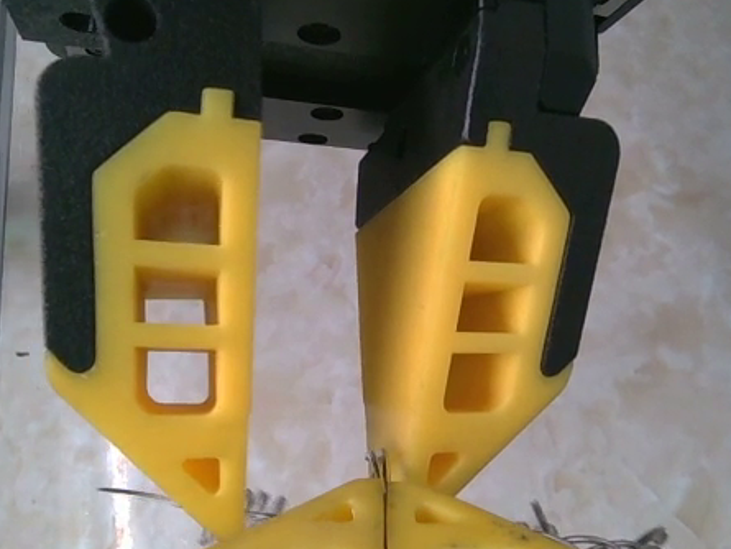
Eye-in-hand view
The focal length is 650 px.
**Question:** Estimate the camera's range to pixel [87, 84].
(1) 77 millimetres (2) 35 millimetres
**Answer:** (1)

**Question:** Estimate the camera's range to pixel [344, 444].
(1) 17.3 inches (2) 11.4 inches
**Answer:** (1)

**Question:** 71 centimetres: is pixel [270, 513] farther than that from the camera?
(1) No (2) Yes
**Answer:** (1)

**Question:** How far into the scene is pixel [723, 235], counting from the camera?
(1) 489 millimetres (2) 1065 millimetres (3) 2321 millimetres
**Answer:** (1)

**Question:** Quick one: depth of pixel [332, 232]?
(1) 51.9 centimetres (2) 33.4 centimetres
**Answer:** (1)

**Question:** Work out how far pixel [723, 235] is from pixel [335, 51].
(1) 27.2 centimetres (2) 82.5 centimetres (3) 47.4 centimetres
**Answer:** (3)

